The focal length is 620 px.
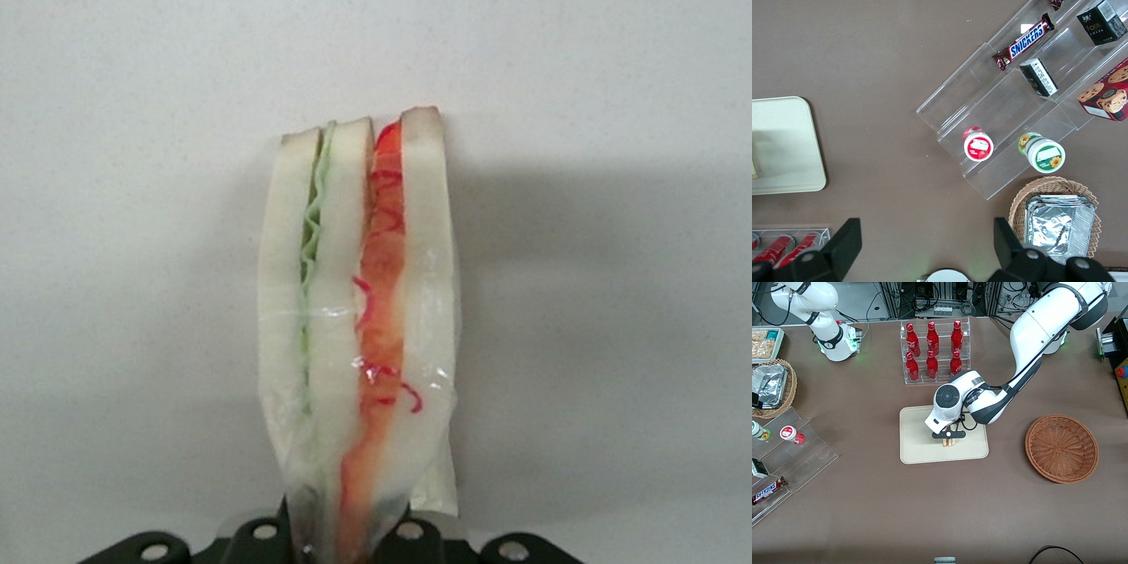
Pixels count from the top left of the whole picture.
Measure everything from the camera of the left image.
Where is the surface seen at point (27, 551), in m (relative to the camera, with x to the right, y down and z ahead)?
(-0.136, 0.106, 0.247)

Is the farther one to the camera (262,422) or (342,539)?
(262,422)

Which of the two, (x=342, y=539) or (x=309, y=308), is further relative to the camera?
(x=309, y=308)

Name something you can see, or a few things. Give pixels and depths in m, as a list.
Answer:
- sandwich [363, 324]: 0.144 m

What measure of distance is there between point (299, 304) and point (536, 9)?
109mm

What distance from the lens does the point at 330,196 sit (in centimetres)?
16.9

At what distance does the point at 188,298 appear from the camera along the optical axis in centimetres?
21.0

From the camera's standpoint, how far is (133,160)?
0.643 ft

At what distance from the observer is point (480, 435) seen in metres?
0.220

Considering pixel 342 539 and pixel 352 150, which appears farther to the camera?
pixel 352 150

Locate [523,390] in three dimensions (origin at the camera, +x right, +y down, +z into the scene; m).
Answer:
(0.052, 0.038, 0.214)

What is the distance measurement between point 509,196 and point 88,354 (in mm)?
152

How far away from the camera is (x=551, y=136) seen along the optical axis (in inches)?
7.36

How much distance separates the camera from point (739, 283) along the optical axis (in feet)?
0.650

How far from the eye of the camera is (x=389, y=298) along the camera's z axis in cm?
14.7

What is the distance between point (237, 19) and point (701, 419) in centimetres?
20.3

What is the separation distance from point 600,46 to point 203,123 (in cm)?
12.0

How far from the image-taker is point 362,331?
0.143m
